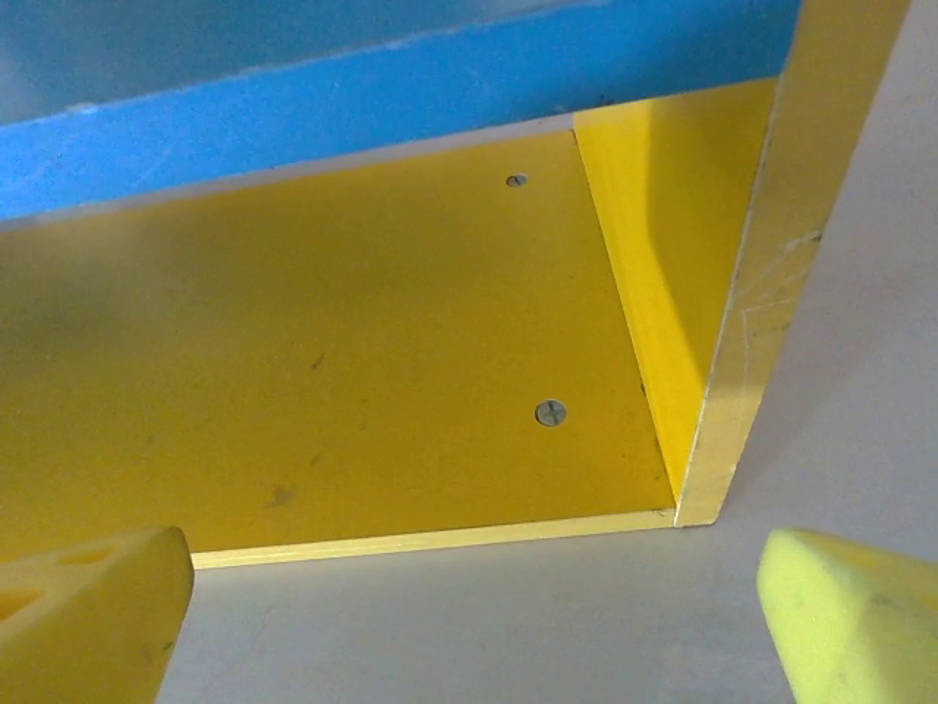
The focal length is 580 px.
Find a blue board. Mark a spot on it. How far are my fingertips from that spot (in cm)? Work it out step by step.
Where the fingertips would meet: at (474, 558), depth ≈ 9.4 cm
Blue board: at (548, 62), depth ≈ 6.3 cm
Ahead = object depth - fingertip depth = 6.3 - 9.4 = -3.1 cm
Right of the fingertips ≈ 0.8 cm
Down from the fingertips ≈ -6.6 cm
Distance = √(ahead² + right² + down²) = √((-3.1)² + 0.8² + (-6.6)²) = 7.3 cm
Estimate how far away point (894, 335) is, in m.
0.189
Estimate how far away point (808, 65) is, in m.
0.065
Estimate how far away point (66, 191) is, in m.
0.074
